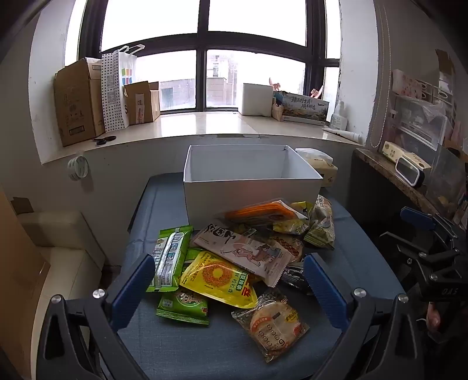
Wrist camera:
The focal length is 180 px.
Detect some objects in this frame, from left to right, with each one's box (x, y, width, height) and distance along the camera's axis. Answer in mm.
- white paper bag: [101, 44, 43, 88], 501 mm
- brown cardboard box: [124, 81, 37, 44], 663 mm
- green snack packet: [146, 226, 47, 66], 290 mm
- green snack packet: [156, 287, 53, 38], 230 mm
- yellow snack packet: [180, 251, 77, 57], 267 mm
- white box: [184, 145, 138, 84], 534 mm
- pink snack packet: [193, 224, 100, 63], 267 mm
- orange snack packet: [223, 200, 84, 26], 275 mm
- round cracker packet: [232, 288, 77, 74], 197 mm
- white box: [238, 83, 35, 34], 818 mm
- yellow snack packet: [273, 201, 41, 34], 325 mm
- green snack packet: [304, 194, 31, 55], 322 mm
- clear plastic bottle: [330, 101, 17, 29], 738 mm

